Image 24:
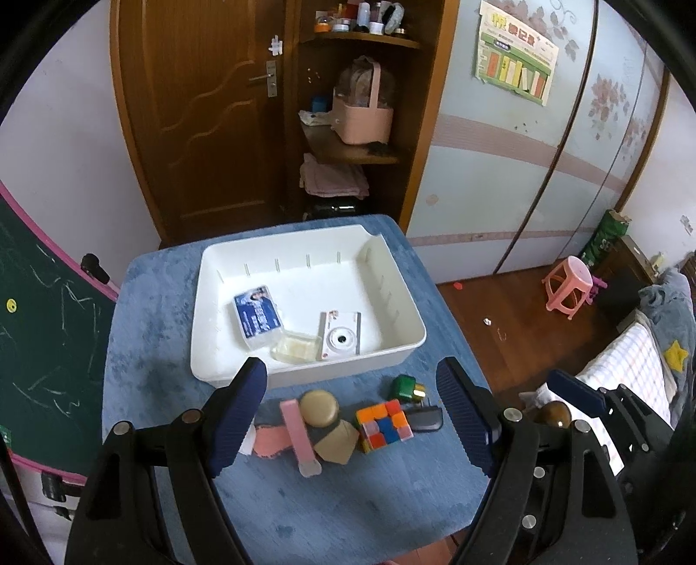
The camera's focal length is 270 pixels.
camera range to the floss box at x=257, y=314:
36.2 cm
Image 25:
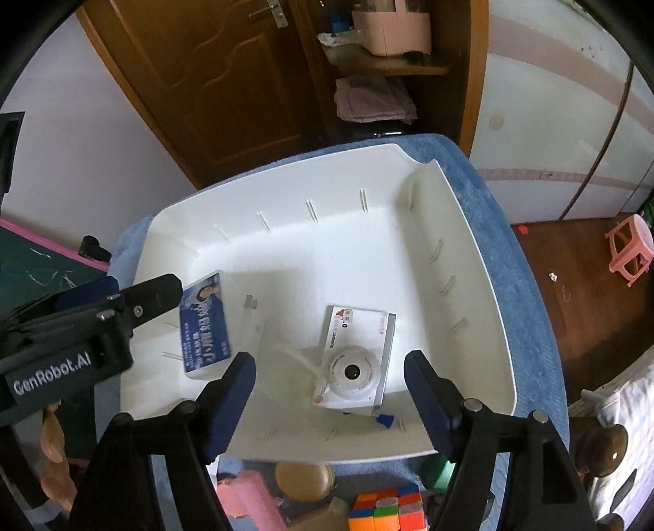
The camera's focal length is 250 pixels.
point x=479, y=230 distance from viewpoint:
24.2 cm
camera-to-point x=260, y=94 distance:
86.1 cm
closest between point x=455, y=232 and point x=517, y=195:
point x=455, y=232
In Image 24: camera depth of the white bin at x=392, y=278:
42.8 cm
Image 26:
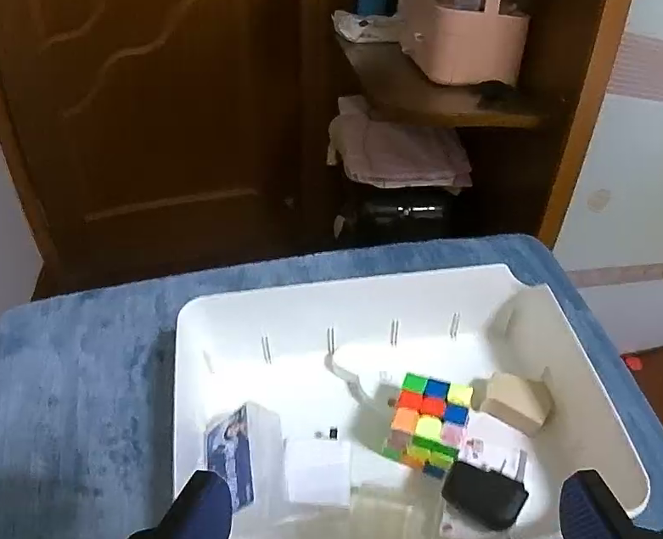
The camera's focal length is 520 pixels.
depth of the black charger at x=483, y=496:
32.1 cm
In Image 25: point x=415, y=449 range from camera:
11.7 cm
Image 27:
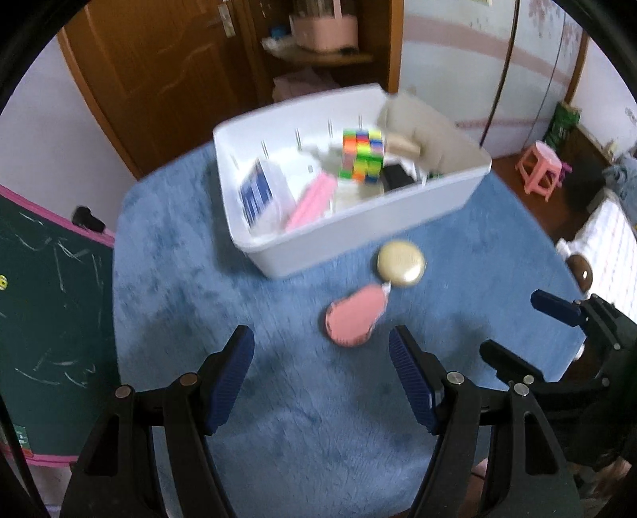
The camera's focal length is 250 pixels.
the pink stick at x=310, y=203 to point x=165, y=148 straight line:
131.3 cm
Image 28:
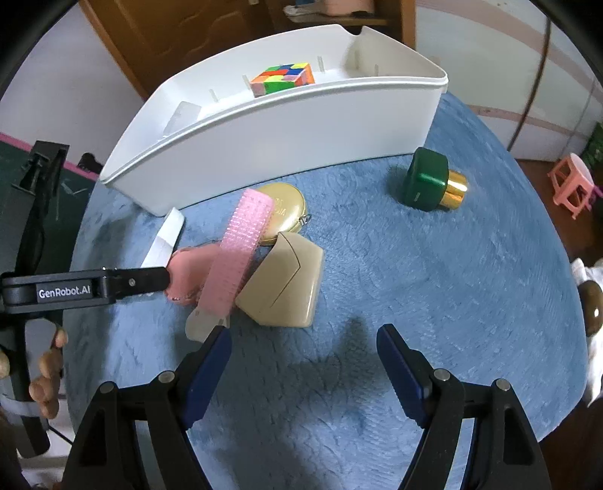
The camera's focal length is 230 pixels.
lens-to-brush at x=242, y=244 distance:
14.2 cm
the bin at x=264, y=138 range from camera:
14.9 cm
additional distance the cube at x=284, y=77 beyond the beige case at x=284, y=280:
4.3 cm
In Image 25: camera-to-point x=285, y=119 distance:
101.5 cm
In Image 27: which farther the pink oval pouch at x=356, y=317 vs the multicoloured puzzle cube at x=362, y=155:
the multicoloured puzzle cube
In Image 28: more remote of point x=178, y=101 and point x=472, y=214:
point x=178, y=101
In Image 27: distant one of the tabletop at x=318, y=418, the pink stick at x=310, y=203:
the pink stick
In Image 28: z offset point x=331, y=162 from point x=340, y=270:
2.8 cm
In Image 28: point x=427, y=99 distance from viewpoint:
11.8 cm
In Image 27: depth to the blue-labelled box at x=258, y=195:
27.0 cm
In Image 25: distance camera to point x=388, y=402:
19.7 cm
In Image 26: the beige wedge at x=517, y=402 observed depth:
40.5 cm
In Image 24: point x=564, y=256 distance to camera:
161.6 cm
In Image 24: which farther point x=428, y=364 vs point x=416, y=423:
point x=428, y=364
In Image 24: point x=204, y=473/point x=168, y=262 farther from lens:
point x=168, y=262
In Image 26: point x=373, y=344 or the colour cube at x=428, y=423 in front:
the colour cube at x=428, y=423
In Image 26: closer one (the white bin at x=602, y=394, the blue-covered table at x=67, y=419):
the white bin
